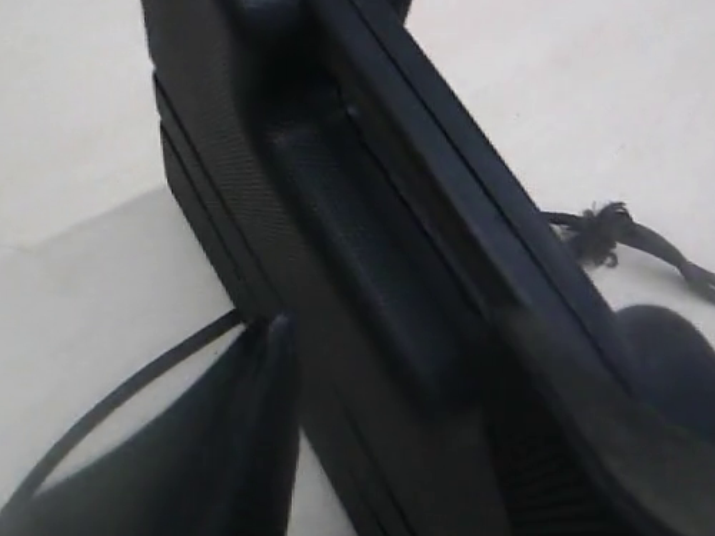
Q: Need depth of pixel (145, 419) from the camera. Answer in cm.
A: 34.2
Q: Which object has the greater depth, pixel (22, 436) or pixel (175, 59)?
A: pixel (22, 436)
Q: which one is more distant pixel (625, 57) or pixel (295, 196)
A: pixel (625, 57)
Q: Please compute the straight-line distance between pixel (692, 195) and pixel (554, 200). Answer in cm.
A: 8.9
